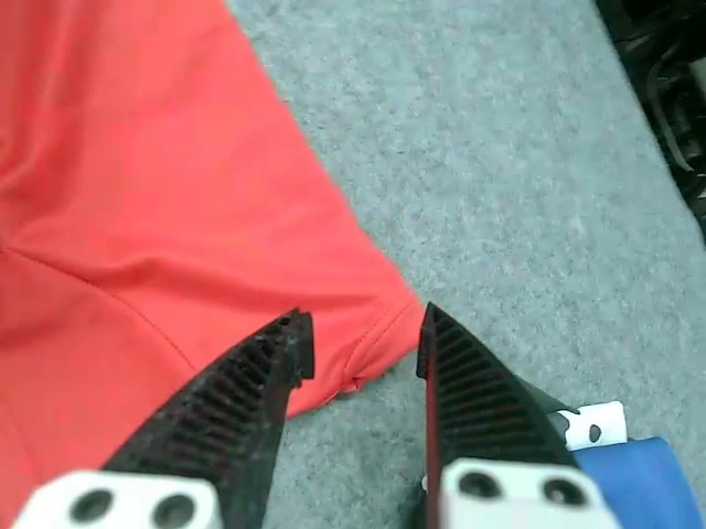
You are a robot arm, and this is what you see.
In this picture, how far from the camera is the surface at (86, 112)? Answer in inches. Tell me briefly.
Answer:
The camera sees the surface at (86, 112) at a depth of 9.1 inches.
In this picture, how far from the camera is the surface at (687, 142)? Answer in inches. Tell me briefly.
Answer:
The camera sees the surface at (687, 142) at a depth of 44.4 inches.
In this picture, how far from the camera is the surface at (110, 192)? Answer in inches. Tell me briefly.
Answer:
The camera sees the surface at (110, 192) at a depth of 9.0 inches.
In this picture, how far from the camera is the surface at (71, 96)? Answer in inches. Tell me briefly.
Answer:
The camera sees the surface at (71, 96) at a depth of 9.0 inches.
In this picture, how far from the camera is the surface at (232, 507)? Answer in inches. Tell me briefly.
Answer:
The camera sees the surface at (232, 507) at a depth of 3.1 inches.
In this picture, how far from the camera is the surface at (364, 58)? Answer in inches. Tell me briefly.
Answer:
The camera sees the surface at (364, 58) at a depth of 11.8 inches.
